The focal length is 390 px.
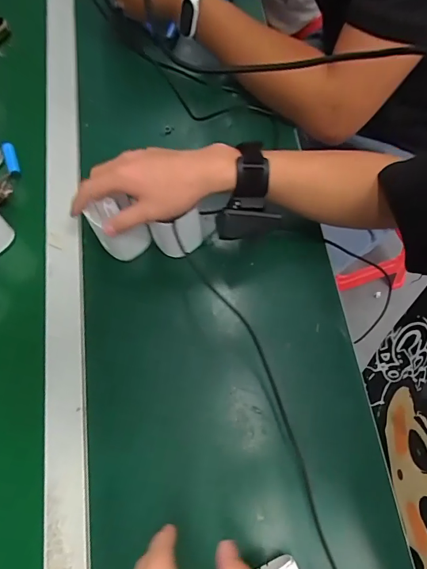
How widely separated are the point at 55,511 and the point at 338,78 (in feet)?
1.836

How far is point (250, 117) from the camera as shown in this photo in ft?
1.956

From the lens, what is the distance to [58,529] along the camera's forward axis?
1.178 feet

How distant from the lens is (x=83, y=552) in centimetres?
34.5

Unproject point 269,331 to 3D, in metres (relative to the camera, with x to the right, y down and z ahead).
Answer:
(0.064, 0.056, 0.443)

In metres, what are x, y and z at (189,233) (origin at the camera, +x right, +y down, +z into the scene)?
(-0.027, -0.057, 0.508)

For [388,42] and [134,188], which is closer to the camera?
[134,188]

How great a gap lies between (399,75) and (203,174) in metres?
0.278

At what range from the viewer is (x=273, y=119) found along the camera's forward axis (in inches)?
23.38

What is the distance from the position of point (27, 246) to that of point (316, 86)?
41.8cm

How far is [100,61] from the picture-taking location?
0.612 meters

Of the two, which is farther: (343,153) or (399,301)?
(399,301)

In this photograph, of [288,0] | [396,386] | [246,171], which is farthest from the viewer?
[288,0]

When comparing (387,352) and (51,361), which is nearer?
(387,352)

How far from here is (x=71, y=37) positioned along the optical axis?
0.692m

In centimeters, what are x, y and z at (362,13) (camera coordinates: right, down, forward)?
(17.2, -29.9, 49.0)

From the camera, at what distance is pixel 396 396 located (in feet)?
1.163

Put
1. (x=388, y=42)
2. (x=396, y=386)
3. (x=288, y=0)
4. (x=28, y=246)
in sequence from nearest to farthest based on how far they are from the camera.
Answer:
(x=396, y=386) → (x=388, y=42) → (x=28, y=246) → (x=288, y=0)

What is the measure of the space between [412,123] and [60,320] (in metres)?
0.627

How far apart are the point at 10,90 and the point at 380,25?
22.47 inches

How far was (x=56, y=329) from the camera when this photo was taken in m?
0.464

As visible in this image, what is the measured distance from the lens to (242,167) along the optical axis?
0.416m

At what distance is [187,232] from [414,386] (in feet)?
1.031
